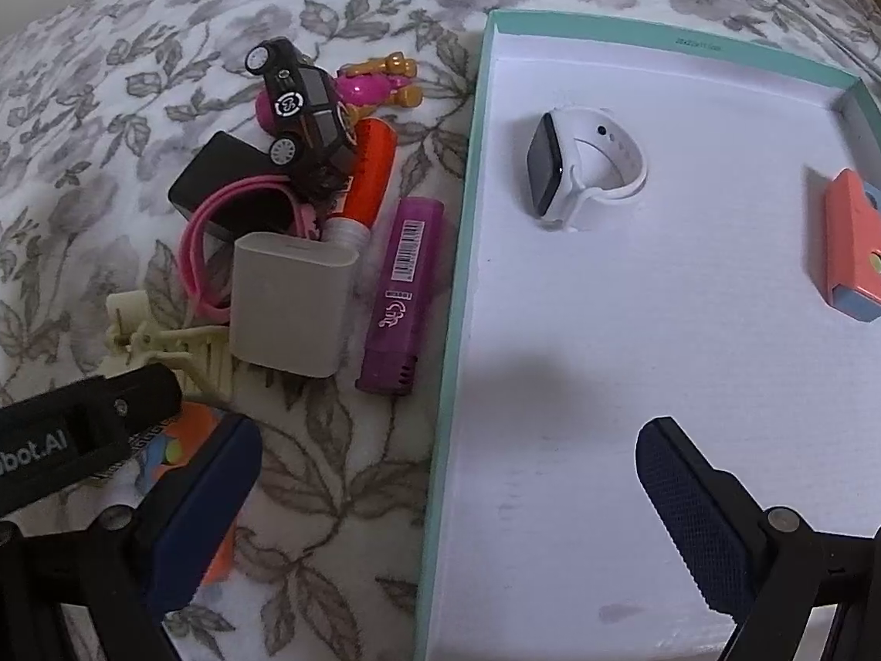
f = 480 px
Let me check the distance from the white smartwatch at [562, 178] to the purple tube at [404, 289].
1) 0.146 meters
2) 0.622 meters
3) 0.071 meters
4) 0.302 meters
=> 3
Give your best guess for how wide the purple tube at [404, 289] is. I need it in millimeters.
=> 20 millimeters
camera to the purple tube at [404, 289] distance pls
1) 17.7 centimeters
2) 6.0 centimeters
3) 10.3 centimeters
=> 1
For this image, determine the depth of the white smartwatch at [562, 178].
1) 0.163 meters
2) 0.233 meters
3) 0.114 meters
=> 1
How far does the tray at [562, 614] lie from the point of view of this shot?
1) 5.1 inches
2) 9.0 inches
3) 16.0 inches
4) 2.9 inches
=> 1
